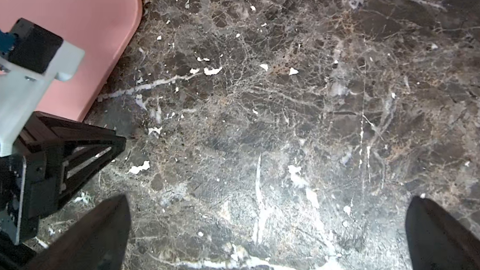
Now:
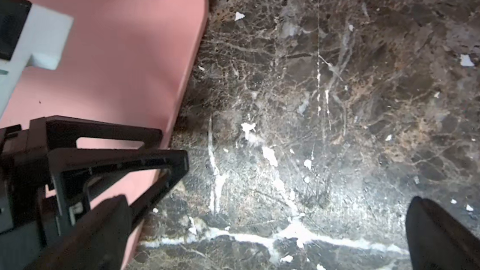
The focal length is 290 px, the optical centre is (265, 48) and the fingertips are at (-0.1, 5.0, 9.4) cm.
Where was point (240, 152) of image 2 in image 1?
[285, 191]
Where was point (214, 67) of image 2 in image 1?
[267, 112]
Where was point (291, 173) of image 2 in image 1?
[331, 216]
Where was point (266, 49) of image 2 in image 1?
[316, 104]
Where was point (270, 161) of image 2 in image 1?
[312, 203]
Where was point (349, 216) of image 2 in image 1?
[382, 261]
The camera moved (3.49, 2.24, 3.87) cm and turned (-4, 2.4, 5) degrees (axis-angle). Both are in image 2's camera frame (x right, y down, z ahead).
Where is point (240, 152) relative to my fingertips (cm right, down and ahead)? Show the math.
In image 1: (285, 191)
Lens distortion: small
Without the rotation = (285, 191) rotated by (4, -2.4, -5) degrees = (284, 165)
Disparity in x = 284 - 240 = 44 px
Pixels from centre = 284 - 265 = 19 px
Depth = (focal length * move right - pixels from centre * move ahead) / disparity = (290 * 3.49 - 19 * 3.87) / 44 = (1012.1 - 73.53) / 44 = 938.57 / 44 = 21.3 cm
Right of the camera ≈ -1.8 cm
Down from the camera ≈ 7.1 cm
From the fingertips = (right, down, depth) - fingertips = (-1.8, 7.1, 21.3) - (-0.1, 5.0, 9.4) = (-1.7, 2.1, 11.9) cm
Is that point where the fingertips would close? no
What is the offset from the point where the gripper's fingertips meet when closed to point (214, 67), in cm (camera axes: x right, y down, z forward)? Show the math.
In image 1: (267, 112)
Lens distortion: small
Without the rotation = (267, 112) rotated by (4, -2.4, -5) degrees = (260, 91)
Disparity in x = 260 - 214 = 46 px
Pixels from centre = 260 - 265 = -5 px
Depth = (focal length * move right - pixels from centre * move ahead) / disparity = (290 * 3.49 - (-5) * 3.87) / 46 = (1012.1 - (-19.35)) / 46 = 1031.45 / 46 = 22.4 cm
Right of the camera ≈ -3.9 cm
Down from the camera ≈ 1.3 cm
From the fingertips = (right, down, depth) - fingertips = (-3.9, 1.3, 22.4) - (-0.1, 5.0, 9.4) = (-3.8, -3.7, 13.0) cm
Is that point where the fingertips would close? no
